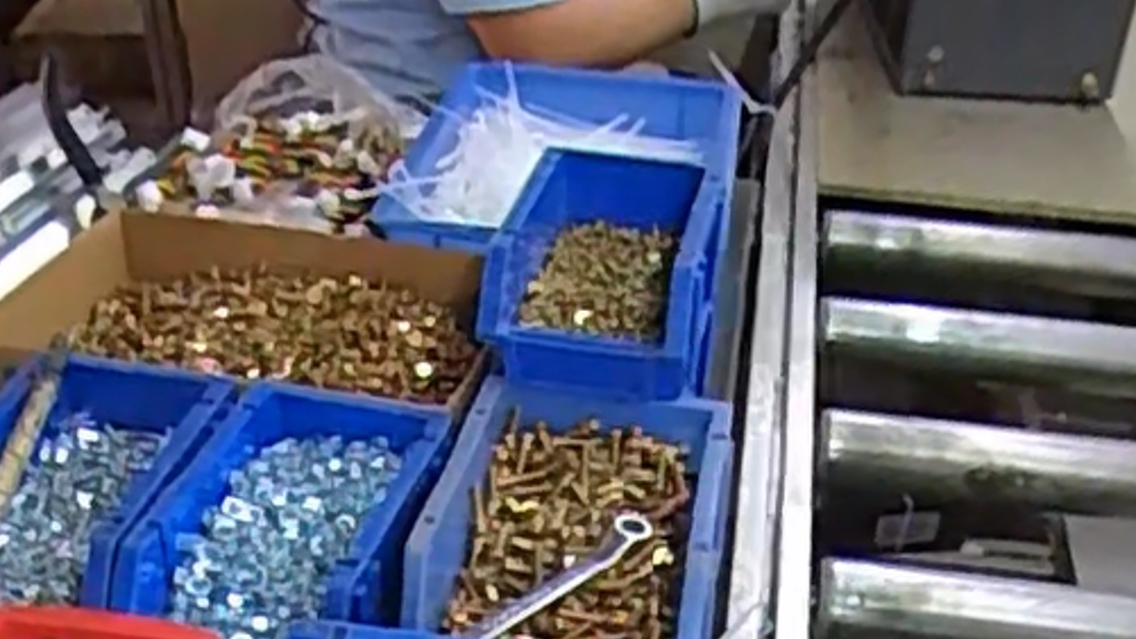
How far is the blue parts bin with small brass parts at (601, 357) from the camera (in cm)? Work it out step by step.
Opposite edges: (482, 271), (718, 271)
Physical span ~ 12.2 cm
Span in pixels = 718 - 482 = 236 px
Focal length ~ 1370 px
Depth = focal length * physical span / span in pixels = 1370 * 12.2 / 236 = 70.8 cm
